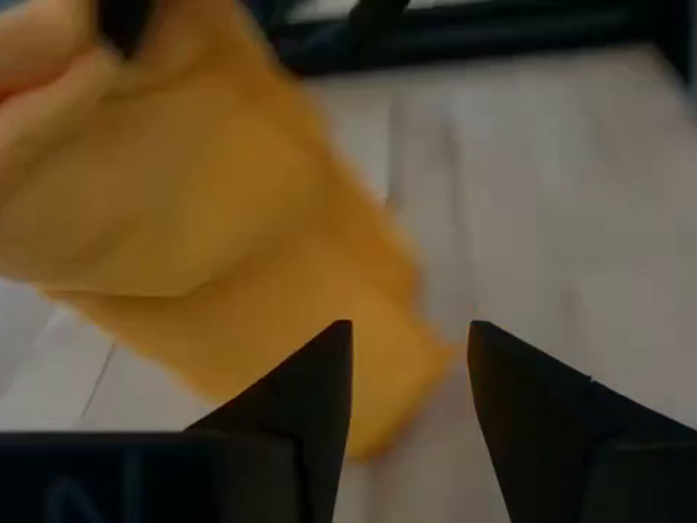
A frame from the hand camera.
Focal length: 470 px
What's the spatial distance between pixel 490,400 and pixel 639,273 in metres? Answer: 0.168
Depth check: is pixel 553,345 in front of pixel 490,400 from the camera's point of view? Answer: no
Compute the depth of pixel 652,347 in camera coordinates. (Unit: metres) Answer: 0.190
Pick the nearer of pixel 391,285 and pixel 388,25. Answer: pixel 391,285
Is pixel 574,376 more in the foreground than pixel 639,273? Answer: yes
